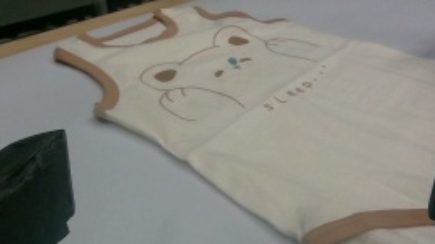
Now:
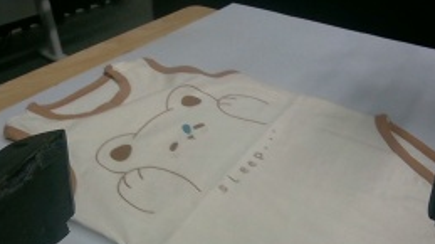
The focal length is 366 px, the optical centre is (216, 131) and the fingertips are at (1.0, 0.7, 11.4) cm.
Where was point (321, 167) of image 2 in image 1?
[375, 97]
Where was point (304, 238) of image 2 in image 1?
[355, 151]
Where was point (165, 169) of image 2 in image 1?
[209, 89]
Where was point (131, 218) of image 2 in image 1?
[172, 123]
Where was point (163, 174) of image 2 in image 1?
[207, 93]
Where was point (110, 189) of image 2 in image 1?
[152, 101]
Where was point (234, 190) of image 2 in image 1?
[280, 109]
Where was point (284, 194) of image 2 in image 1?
[334, 116]
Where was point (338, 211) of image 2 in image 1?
[394, 132]
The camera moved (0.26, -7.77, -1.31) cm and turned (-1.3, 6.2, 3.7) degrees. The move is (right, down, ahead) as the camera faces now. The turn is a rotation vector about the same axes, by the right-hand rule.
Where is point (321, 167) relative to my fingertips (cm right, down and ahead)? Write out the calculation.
Same point in image 1: (375, 97)
Lens distortion: small
Corrected for the turn = (375, 97) rotated by (1.3, -6.2, -3.7) degrees = (328, 82)
Disparity in y = 82 − 167 = -85 px
Pixels from centre = 82 − 131 = -49 px
Depth = (focal length × move down − pixels from centre × move ahead) ÷ disparity = (366 × (-7.77) − (-49) × (-1.31)) ÷ (-85) = (-2843.82 − 64.19) ÷ (-85) = -2908.01 ÷ (-85) = 34.2 cm
Right of the camera = (x − centre x) × depth ÷ focal length = (321 − 216) × 34.2 ÷ 366 = 9.8 cm
Down from the camera = (y − centre y) × depth ÷ focal length = (167 − 131) × 34.2 ÷ 366 = 3.4 cm
Offset = (right, down, depth) − fingertips = (9.8, 3.4, 34.2) − (1.0, 0.7, 11.4) = (8.8, 2.7, 22.8) cm
Would the fingertips close on that exact spot? no
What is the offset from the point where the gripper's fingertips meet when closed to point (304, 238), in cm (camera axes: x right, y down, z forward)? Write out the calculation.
Same point in image 1: (355, 151)
Lens distortion: small
Corrected for the turn = (355, 151) rotated by (1.3, -6.2, -3.7) degrees = (312, 135)
Disparity in y = 135 − 238 = -103 px
Pixels from centre = 135 − 131 = 4 px
Depth = (focal length × move down − pixels from centre × move ahead) ÷ disparity = (366 × (-7.77) − 4 × (-1.31)) ÷ (-103) = (-2843.82 − (-5.24)) ÷ (-103) = -2838.58 ÷ (-103) = 27.6 cm
Right of the camera = (x − centre x) × depth ÷ focal length = (304 − 216) × 27.6 ÷ 366 = 6.6 cm
Down from the camera = (y − centre y) × depth ÷ focal length = (238 − 131) × 27.6 ÷ 366 = 8.1 cm
Offset = (right, down, depth) − fingertips = (6.6, 8.1, 27.6) − (1.0, 0.7, 11.4) = (5.6, 7.4, 16.2) cm
Would the fingertips close on that exact spot? no
